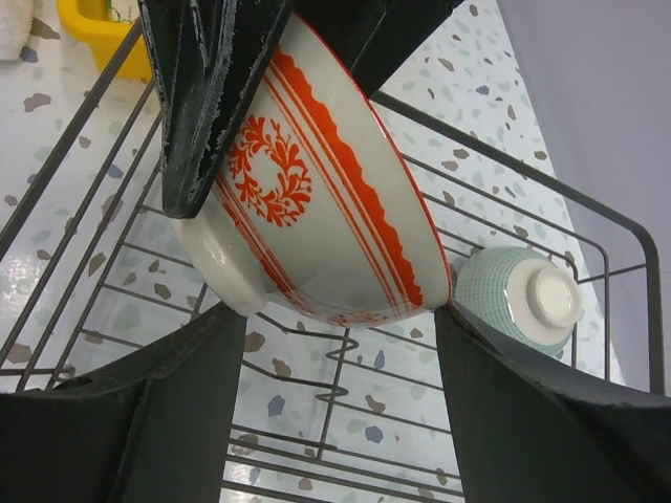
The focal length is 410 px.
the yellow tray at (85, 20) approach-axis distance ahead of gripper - 0.206 m
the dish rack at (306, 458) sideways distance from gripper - left by 0.026 m
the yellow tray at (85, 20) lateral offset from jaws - left by 0.167 m
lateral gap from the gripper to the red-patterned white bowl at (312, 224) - left by 0.006 m
